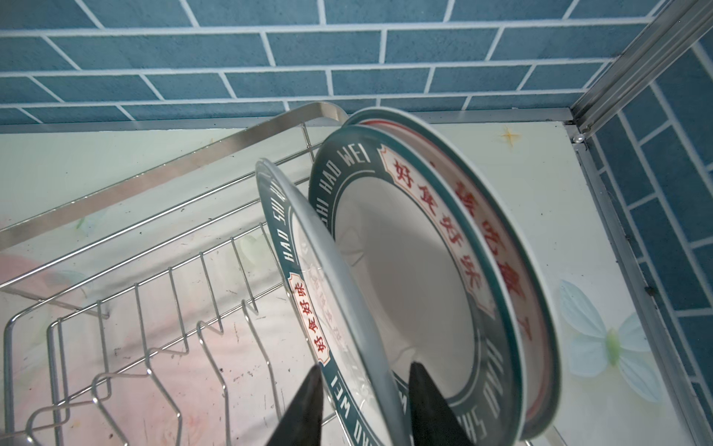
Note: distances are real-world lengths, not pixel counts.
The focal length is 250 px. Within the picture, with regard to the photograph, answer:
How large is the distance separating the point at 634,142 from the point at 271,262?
46.9 cm

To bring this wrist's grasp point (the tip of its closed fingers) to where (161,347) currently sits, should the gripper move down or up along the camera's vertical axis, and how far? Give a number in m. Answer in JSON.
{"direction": "down", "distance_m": 0.048}

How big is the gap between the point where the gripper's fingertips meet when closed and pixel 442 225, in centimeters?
6.2

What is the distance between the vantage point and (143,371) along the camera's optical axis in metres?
0.226

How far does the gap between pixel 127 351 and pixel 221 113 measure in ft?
0.926

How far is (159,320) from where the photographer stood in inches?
9.45

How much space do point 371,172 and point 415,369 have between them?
8.1 centimetres

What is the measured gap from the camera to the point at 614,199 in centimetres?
34.8

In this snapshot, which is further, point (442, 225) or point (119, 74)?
point (119, 74)

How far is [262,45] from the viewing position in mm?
267

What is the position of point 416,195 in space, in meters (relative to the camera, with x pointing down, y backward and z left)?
(-0.014, -0.102, -0.022)

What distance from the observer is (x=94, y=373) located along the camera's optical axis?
0.737 ft

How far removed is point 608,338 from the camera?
244 mm

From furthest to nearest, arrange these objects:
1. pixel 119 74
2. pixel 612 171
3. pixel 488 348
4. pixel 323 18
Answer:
pixel 612 171, pixel 119 74, pixel 323 18, pixel 488 348

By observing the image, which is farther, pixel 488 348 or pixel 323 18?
pixel 323 18

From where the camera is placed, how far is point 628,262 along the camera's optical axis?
0.321 meters

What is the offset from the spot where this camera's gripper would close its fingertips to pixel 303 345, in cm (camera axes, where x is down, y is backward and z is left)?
(4.7, -14.0, 5.4)

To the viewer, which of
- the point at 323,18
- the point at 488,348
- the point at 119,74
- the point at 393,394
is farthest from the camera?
the point at 119,74

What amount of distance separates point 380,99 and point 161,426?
39.7 centimetres

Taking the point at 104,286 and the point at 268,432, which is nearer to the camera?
the point at 268,432

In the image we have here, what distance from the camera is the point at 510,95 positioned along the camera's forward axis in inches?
13.58

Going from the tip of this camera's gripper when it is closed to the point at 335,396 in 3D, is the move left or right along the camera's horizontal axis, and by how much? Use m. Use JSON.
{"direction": "left", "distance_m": 0.019}

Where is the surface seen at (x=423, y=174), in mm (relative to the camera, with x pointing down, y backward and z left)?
(-20, -92, -22)

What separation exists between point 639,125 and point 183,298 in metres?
0.561

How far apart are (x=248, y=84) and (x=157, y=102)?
128 mm

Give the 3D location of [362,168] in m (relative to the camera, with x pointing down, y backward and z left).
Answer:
(-0.030, -0.125, 0.000)

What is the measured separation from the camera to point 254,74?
0.973 ft
